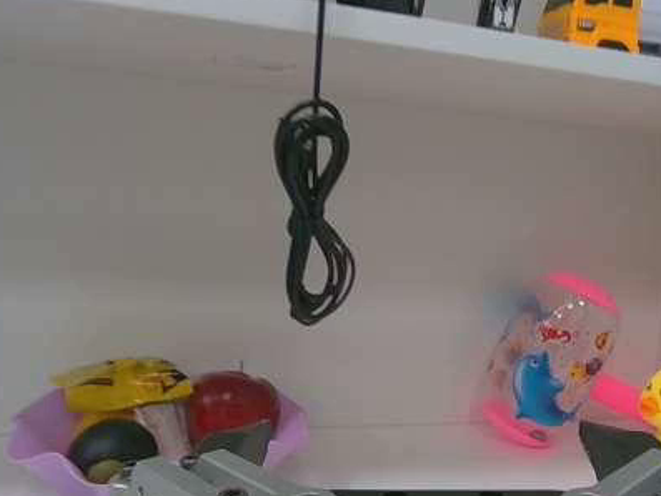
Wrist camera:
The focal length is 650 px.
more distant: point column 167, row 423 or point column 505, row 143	point column 505, row 143
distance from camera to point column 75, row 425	54 centimetres
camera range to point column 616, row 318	61 centimetres
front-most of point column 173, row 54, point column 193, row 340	point column 173, row 54
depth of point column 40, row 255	59 centimetres
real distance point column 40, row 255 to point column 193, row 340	15 centimetres
